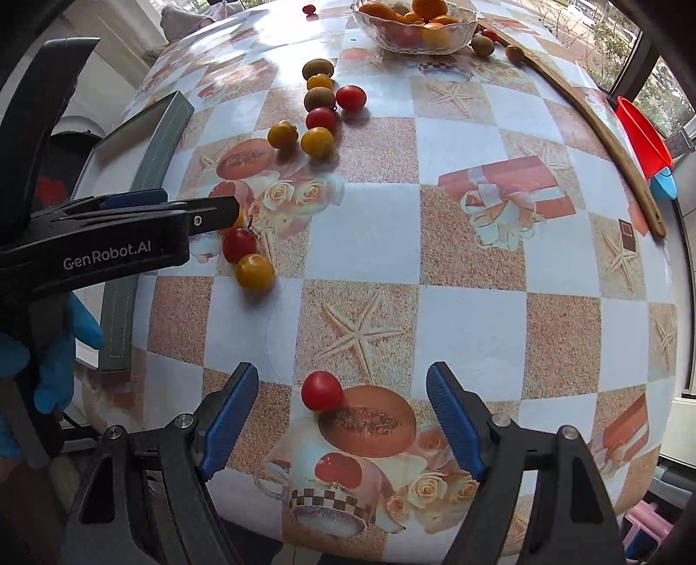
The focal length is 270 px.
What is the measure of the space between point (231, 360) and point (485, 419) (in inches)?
5.65

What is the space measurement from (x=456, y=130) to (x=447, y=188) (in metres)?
0.056

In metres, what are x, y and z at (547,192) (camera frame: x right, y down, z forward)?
(0.142, -0.072, 0.133)

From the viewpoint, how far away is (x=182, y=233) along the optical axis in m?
0.082

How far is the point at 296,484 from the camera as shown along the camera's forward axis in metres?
0.129

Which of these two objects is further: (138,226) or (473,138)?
(473,138)

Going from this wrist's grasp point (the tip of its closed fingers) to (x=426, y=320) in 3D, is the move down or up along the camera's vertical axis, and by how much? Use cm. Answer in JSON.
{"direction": "up", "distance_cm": 2.4}

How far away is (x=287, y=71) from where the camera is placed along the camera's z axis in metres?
0.197

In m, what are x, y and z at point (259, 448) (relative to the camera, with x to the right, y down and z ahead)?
(-0.050, 0.093, 0.140)

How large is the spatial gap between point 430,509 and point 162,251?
18.4 cm

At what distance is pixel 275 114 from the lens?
0.186 m

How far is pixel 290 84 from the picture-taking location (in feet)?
0.628

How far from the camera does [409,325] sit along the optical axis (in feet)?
0.458

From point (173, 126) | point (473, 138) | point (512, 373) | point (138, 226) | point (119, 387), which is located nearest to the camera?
point (138, 226)

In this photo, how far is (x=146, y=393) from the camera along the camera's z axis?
0.165 meters

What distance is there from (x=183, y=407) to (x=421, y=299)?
17.6 cm

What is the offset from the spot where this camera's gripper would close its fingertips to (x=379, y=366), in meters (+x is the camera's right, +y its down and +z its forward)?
(0.019, 0.001, 0.010)

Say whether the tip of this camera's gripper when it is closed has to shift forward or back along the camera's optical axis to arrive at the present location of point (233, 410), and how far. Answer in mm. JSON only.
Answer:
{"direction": "back", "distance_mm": 44}

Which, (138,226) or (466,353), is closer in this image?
(138,226)

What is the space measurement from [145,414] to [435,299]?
235mm

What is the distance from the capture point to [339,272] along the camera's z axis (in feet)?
0.498

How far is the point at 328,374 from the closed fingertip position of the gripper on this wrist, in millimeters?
9

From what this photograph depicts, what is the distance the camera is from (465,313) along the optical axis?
5.30 inches

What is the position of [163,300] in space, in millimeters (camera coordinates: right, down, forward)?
(-139, 2, 176)

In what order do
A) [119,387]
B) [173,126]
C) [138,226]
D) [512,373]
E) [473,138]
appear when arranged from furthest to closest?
[173,126] → [119,387] → [473,138] → [512,373] → [138,226]

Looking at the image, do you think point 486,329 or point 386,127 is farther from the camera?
point 386,127

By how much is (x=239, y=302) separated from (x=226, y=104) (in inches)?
8.48
